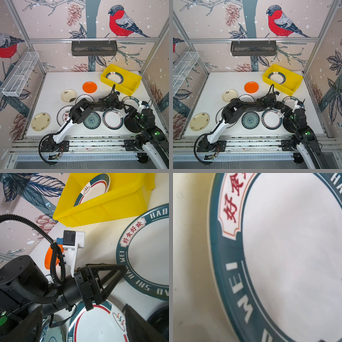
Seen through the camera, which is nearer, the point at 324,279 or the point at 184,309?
the point at 184,309

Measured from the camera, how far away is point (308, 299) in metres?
0.155

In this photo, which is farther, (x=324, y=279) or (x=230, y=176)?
(x=324, y=279)

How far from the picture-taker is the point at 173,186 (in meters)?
0.107

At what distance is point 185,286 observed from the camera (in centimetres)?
10.3

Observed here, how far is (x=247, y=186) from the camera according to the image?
0.130m

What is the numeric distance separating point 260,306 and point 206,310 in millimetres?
30

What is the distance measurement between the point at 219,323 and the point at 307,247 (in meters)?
0.091

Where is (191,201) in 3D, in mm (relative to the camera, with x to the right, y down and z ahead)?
(-35, -29, 112)

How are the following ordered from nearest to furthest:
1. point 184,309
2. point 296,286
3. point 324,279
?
1. point 184,309
2. point 296,286
3. point 324,279

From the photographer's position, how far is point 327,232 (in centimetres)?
18.8

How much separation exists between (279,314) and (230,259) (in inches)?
2.06

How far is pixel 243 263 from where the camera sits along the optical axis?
0.117 meters

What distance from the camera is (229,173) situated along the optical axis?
110mm

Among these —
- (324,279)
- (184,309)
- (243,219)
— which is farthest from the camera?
(324,279)

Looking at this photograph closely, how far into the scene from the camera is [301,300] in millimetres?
150

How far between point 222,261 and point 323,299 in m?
0.099

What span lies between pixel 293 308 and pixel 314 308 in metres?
0.022

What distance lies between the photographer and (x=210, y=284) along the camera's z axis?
4.40 inches

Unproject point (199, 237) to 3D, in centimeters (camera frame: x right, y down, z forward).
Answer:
(-3.1, -1.0, 11.2)

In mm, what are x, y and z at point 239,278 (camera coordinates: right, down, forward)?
(-9, 10, 110)

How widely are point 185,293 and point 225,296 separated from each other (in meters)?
0.022

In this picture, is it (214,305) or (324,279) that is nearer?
(214,305)
